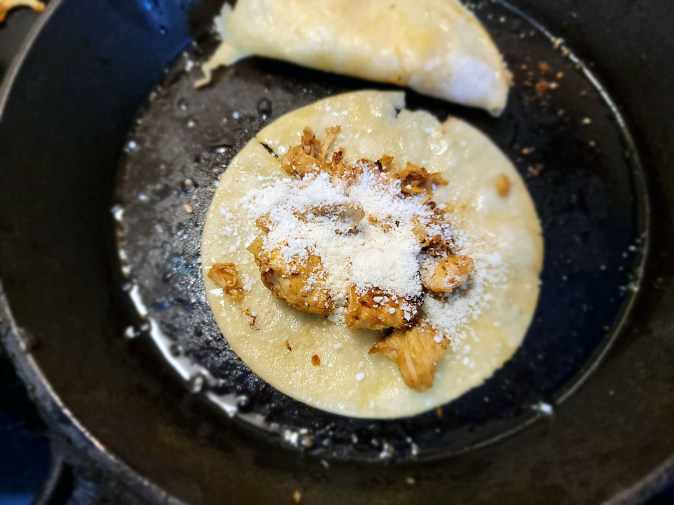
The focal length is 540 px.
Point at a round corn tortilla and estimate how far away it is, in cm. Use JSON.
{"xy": [339, 344], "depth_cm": 23.9}
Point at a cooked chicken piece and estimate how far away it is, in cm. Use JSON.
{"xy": [293, 279], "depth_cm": 21.8}
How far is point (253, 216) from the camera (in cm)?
23.2
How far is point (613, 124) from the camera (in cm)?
26.7
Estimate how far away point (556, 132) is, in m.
0.261
